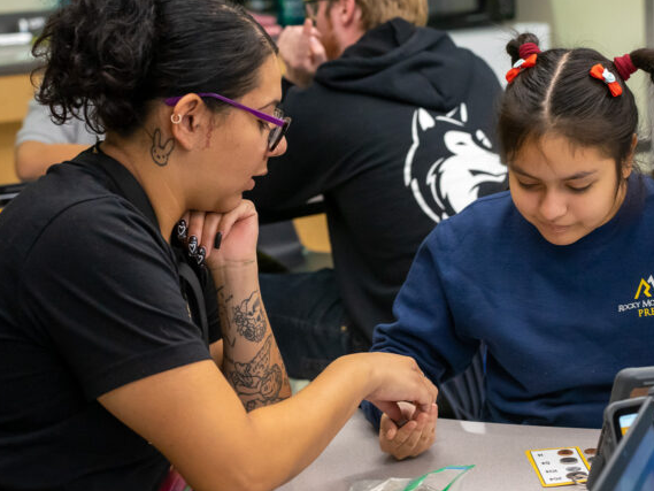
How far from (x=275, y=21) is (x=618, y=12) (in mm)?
1190

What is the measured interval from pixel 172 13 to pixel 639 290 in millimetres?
658

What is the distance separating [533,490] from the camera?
1.28m

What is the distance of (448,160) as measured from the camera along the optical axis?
217cm

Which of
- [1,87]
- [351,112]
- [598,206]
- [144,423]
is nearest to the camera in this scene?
[144,423]

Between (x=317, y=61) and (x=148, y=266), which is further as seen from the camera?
(x=317, y=61)

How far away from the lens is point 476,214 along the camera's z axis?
1.58m

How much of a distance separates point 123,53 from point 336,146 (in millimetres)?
944

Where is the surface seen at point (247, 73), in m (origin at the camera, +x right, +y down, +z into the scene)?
(-0.09, -0.19, 1.33)

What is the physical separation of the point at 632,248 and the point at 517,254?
14 cm

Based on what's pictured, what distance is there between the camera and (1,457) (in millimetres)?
1242

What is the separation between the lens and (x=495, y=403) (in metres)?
1.58

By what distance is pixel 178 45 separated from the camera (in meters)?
1.30

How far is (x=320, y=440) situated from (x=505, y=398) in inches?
15.3

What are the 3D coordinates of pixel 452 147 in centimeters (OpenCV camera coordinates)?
(23, -18, 218)

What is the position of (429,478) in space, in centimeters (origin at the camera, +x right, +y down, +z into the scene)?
(11, 25, 131)

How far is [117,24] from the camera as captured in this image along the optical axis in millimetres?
1276

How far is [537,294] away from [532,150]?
0.61 ft

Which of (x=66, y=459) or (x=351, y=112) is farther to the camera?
(x=351, y=112)

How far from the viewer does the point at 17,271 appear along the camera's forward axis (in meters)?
1.21

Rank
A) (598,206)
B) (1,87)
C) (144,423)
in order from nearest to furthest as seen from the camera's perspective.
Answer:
(144,423), (598,206), (1,87)

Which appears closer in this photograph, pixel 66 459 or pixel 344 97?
pixel 66 459

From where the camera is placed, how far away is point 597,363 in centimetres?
149
